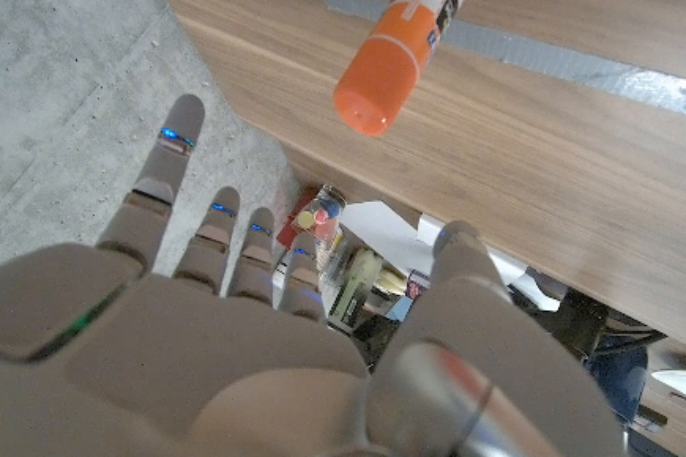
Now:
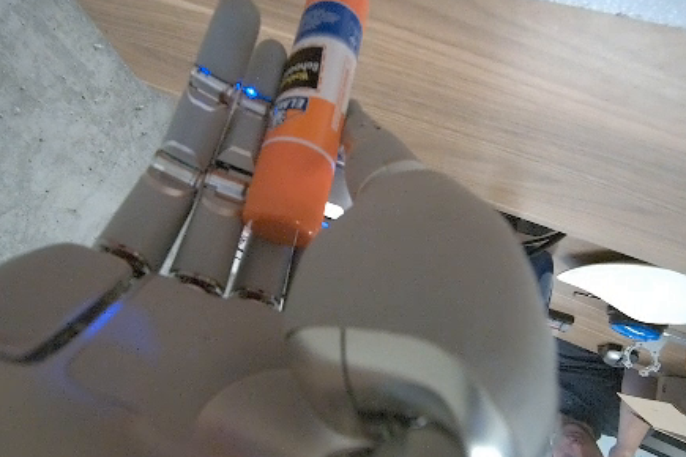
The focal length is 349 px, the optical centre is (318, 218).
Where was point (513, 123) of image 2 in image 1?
[620, 218]
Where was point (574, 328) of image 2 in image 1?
[666, 431]
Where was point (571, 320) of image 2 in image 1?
[663, 422]
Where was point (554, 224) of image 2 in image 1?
[655, 323]
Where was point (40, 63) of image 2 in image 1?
[158, 99]
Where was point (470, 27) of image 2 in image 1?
[584, 124]
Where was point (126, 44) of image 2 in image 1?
[230, 85]
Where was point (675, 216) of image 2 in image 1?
out of view
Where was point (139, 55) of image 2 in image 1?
[239, 95]
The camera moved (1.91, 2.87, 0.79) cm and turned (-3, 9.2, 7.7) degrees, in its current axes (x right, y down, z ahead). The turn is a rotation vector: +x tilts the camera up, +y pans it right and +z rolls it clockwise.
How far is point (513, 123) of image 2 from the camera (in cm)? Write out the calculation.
Match in image 1: (620, 218)
Lens distortion: small, but non-square pixels can throw off triangulation
Depth by eye: about 27.7 cm
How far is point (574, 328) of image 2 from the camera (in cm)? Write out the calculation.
Match in image 1: (666, 431)
Lens distortion: small, but non-square pixels can throw off triangulation
Depth by eye: about 88.6 cm
